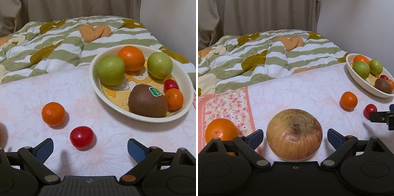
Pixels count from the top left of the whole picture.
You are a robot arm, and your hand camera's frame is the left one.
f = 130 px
Any idea how wide the mandarin at x=53, y=114 is? -> 0.038 m.
Any idea how wide the red fruit at x=82, y=137 is? -> 0.033 m.
